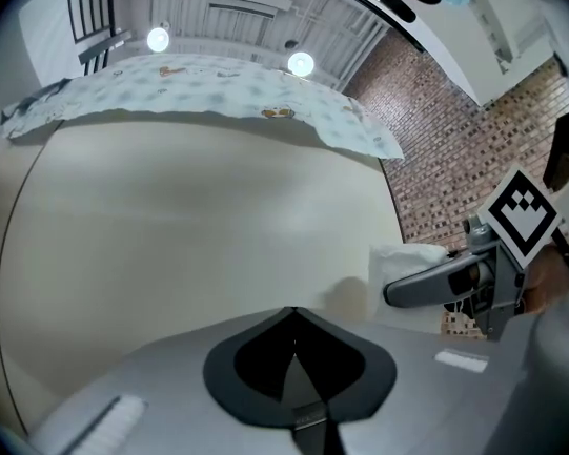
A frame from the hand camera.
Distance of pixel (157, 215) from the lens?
The camera is 17.7 centimetres from pixel (157, 215).

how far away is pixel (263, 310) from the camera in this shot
Approximately 17.9 centimetres.

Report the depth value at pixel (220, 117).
Around 26.7 centimetres.

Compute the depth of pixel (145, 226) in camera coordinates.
It's 16.8 centimetres away.

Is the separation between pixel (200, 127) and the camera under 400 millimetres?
Yes

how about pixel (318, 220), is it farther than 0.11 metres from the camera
Yes

